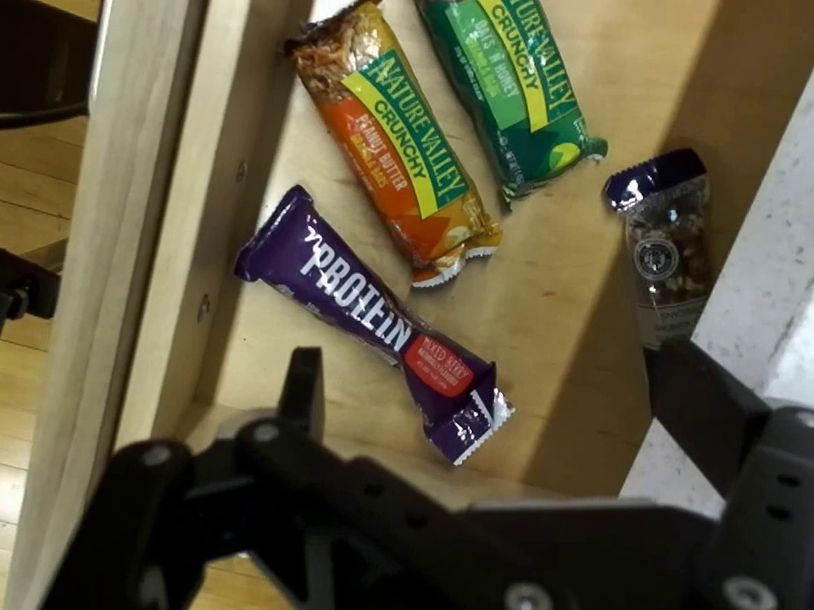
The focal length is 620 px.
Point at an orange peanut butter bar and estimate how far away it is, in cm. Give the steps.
Pixel: (402, 161)
Endpoints: (352, 166), (436, 122)
Size in pixels = √((436 - 352)² + (166 - 122)²) = 95 px
Real size ≈ 4.0 cm
Distance = focal length · real size / size in pixels = 620 · 4.0 / 95 = 26.1 cm
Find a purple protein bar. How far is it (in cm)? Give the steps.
Pixel: (368, 318)
Endpoints: (263, 225), (491, 435)
Size in pixels = √((491 - 263)² + (435 - 225)²) = 310 px
Real size ≈ 14.6 cm
Distance = focal length · real size / size in pixels = 620 · 14.6 / 310 = 29.2 cm
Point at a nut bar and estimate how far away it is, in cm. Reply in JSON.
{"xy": [669, 246], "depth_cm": 29.5}
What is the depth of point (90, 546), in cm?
8.4
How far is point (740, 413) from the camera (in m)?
0.122
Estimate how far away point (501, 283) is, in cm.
30.4
